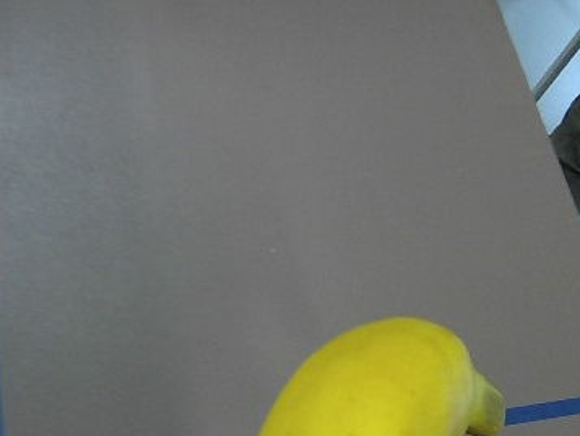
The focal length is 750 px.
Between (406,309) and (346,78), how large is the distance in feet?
0.587

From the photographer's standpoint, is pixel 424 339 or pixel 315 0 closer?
pixel 424 339

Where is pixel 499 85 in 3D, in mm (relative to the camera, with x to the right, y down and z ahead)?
(155, -97, 575)

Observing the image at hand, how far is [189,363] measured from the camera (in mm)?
440

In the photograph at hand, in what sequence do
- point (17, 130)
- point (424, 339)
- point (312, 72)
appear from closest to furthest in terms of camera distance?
point (424, 339), point (17, 130), point (312, 72)

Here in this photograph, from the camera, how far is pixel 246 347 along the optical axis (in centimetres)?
45.0

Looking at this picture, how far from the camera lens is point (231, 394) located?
0.435 metres

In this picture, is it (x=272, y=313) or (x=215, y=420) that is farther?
(x=272, y=313)

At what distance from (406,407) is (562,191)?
40.5 cm

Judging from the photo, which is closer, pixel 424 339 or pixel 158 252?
pixel 424 339

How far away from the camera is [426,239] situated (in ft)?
1.656

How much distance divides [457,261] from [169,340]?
196 mm

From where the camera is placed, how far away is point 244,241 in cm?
48.3

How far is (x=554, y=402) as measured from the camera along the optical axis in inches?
18.35

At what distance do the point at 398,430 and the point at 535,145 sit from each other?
425 mm

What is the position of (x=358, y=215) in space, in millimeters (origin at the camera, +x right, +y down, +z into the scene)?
(45, -1, 505)

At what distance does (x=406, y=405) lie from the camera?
0.175 meters

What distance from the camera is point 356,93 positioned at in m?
0.551

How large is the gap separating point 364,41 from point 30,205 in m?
0.272

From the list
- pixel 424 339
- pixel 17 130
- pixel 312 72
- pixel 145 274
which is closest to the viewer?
pixel 424 339

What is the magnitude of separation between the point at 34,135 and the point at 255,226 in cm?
15.9

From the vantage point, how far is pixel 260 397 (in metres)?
0.438

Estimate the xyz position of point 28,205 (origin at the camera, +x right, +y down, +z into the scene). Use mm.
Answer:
(-166, -8, 470)
